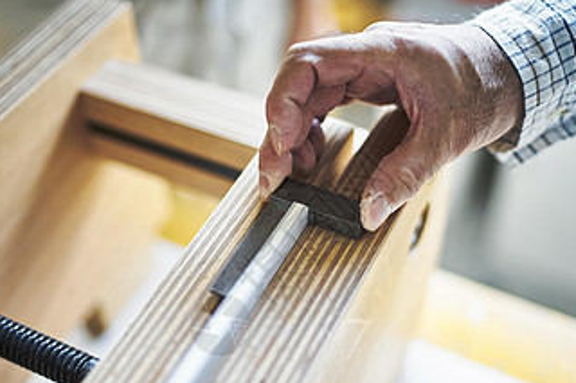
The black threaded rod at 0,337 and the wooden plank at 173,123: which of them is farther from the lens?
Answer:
The wooden plank lies farther out.
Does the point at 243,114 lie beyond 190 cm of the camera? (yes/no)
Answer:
no
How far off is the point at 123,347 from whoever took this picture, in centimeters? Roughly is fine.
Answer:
Its depth is about 58 cm.
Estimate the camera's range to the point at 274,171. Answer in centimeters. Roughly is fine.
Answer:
65 cm.
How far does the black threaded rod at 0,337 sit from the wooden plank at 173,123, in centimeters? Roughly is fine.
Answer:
That's roughly 20 cm.
